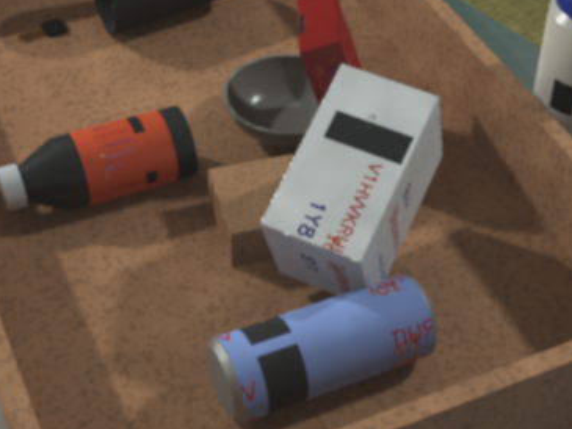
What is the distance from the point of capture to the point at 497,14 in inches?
81.84

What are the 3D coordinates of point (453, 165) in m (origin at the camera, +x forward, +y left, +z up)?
(0.874, -0.125, 0.037)

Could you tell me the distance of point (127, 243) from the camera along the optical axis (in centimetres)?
81.4

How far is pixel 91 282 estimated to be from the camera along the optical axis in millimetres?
788

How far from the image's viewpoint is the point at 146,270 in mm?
796

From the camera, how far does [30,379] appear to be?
0.730 meters

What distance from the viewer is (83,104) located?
0.923 meters

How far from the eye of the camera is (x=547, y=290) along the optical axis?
2.568 feet

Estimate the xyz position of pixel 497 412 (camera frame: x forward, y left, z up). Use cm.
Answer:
(64.9, -11.8, -11.0)

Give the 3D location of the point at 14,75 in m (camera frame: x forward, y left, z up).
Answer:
(0.949, 0.214, 0.110)

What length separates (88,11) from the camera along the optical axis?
1014 mm

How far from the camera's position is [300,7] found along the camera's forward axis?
2.791ft
